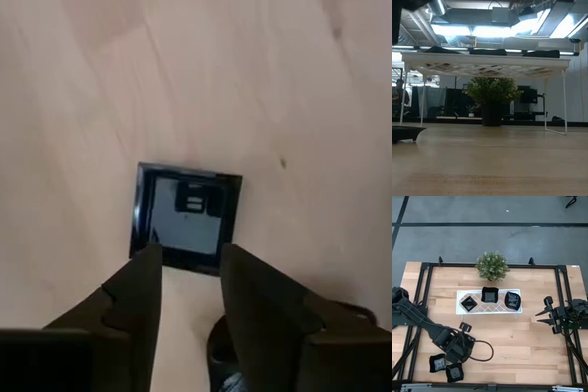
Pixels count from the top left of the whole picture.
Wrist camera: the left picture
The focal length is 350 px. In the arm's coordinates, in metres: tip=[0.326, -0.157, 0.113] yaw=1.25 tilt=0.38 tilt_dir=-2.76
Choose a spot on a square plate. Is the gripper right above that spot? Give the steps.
Square plate: pixel (190, 214)
Where the gripper would land: (210, 220)
Offset right in the picture ~ -0.013 m
Offset up in the picture ~ 0.003 m
Picture right, in the arm's axes = (cos(yaw), sin(yaw)) = (cos(1.25), sin(1.25)) = (0.315, 0.949)
Picture up, in the arm's axes = (-sin(yaw), cos(yaw)) = (-0.949, 0.315)
Move = offset right * picture right + offset up * picture up = -0.013 * (0.315, 0.949) + 0.003 * (-0.949, 0.315) = (-0.007, -0.011) m
Goal = tip + move = (0.326, -0.157) + (-0.007, -0.011) = (0.319, -0.168) m
Length of the move = sqrt((-0.007)**2 + (-0.011)**2) = 0.013 m
Lined up (within 0.02 m)? 0.013 < 0.02, so yes
